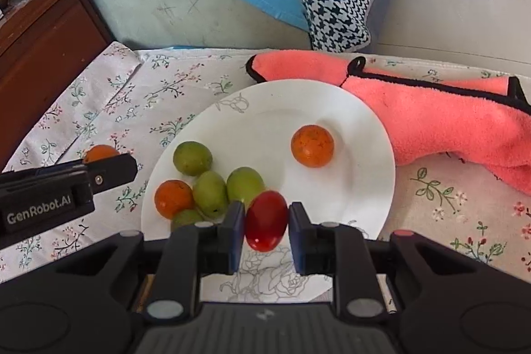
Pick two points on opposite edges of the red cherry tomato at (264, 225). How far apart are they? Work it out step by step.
Real span ~ 2.6 cm
Edge pixels: (256, 250), (276, 191)
Apparent span = sqrt((276 - 256)**2 + (250 - 191)**2) = 62 px
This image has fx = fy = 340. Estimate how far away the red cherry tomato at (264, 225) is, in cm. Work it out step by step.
Depth = focal length * real span / apparent span = 340 * 2.6 / 62 = 14.3 cm
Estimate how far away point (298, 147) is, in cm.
24.0
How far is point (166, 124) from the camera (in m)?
0.362
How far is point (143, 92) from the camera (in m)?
0.426
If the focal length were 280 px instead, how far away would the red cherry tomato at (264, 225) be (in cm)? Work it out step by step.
Depth = focal length * real span / apparent span = 280 * 2.6 / 62 = 11.7 cm
